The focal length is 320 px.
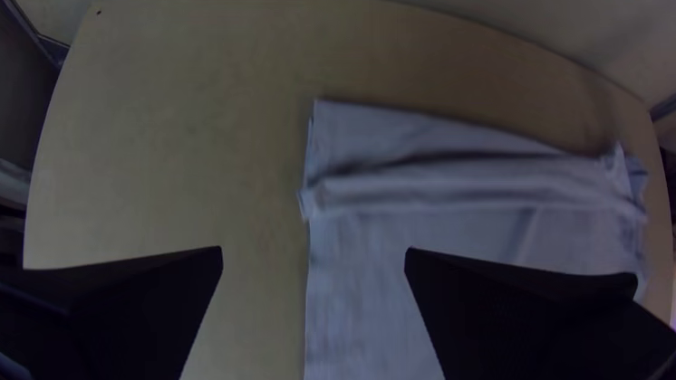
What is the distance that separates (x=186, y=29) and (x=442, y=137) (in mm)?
301

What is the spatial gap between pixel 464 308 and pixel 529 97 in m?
0.43

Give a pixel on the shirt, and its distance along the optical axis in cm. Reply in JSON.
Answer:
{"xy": [442, 152], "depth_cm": 30.4}

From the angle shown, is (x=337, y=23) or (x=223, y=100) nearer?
(x=223, y=100)

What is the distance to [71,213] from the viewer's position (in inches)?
8.51

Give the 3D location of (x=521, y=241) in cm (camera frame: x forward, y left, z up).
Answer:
(31.1, -21.0, -6.0)

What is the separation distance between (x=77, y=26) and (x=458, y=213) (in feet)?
1.94

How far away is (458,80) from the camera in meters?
0.35

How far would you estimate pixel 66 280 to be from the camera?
0.141ft

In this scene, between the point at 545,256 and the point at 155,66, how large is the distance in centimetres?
49.1

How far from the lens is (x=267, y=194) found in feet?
0.87

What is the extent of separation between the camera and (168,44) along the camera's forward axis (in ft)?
0.90

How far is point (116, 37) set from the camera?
26.1 centimetres

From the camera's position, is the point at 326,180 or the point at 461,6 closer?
the point at 326,180

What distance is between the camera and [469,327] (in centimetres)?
7.0

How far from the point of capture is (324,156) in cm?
28.6

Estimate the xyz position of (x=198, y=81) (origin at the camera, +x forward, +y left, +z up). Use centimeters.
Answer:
(27.3, 13.5, 10.6)

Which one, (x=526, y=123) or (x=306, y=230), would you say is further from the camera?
(x=526, y=123)
